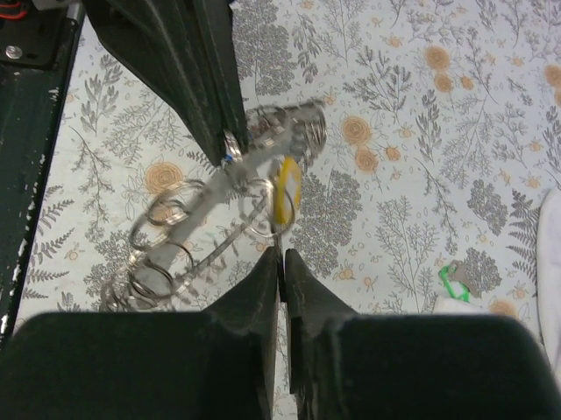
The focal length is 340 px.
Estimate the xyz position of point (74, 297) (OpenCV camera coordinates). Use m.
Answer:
(-0.202, 0.081, 0.327)

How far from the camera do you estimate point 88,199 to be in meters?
0.35

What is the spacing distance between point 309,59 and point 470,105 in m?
0.23

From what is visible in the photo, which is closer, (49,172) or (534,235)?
(49,172)

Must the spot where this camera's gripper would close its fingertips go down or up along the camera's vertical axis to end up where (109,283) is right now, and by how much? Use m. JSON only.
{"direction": "down", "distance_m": 0.049}

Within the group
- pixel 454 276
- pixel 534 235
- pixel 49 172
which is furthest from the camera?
pixel 534 235

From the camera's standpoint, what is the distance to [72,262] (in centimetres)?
33.4

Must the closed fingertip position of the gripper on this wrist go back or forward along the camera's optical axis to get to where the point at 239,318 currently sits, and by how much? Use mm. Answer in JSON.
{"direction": "back", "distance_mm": 74}

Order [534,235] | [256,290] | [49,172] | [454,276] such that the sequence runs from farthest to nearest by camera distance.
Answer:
[534,235] → [454,276] → [49,172] → [256,290]

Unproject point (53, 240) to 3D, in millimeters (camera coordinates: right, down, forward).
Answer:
(-227, 26, 336)

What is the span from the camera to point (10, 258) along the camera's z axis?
12.75 inches

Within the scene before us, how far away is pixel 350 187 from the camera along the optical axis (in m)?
0.41

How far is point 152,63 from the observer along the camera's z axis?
4.94 inches

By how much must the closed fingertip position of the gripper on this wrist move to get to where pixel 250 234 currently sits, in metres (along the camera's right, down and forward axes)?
(-0.036, 0.003, 0.225)

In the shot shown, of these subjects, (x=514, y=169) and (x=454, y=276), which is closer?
(x=454, y=276)

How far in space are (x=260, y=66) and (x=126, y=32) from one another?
1.050 feet

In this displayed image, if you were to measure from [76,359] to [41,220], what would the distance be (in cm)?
37.7

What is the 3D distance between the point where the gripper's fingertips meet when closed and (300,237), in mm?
235

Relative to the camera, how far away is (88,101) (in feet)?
1.23

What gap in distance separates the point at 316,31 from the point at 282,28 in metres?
0.05

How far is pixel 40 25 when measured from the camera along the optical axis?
0.38 m

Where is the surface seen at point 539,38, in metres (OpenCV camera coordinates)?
(0.402, -0.277, 0.534)

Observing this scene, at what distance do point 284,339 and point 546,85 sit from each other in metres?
0.54

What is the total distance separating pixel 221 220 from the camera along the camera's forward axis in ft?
1.22

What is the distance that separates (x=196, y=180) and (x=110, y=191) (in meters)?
0.09

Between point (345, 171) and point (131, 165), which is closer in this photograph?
point (131, 165)

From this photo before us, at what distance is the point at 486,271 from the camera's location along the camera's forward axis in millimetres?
419
